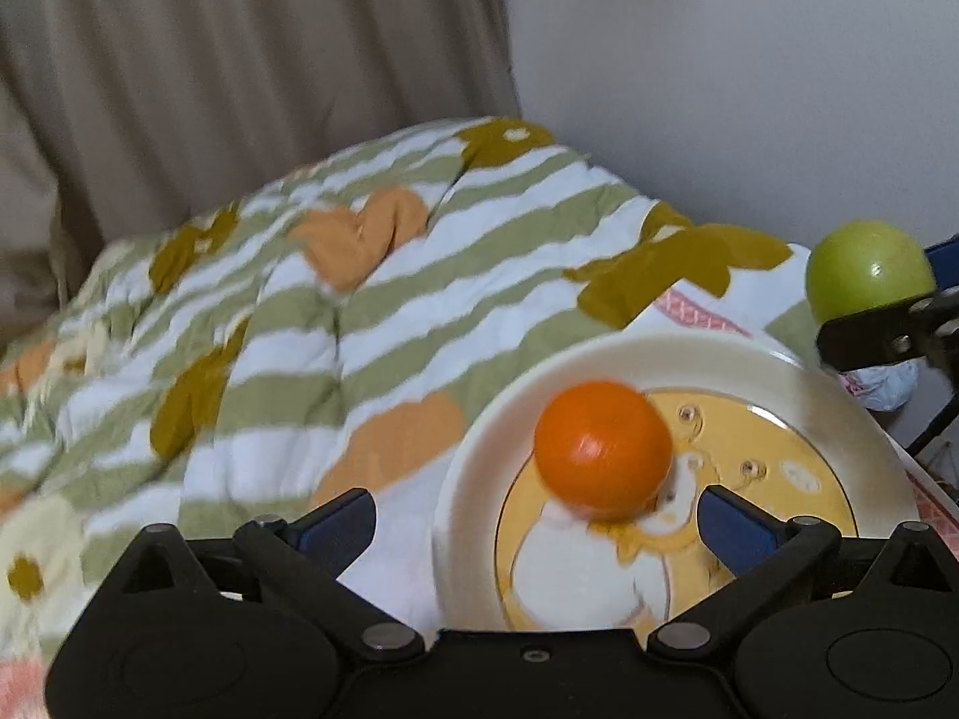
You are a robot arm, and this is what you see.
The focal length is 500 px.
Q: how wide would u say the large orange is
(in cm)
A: 5.6
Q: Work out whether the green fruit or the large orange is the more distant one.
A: large orange
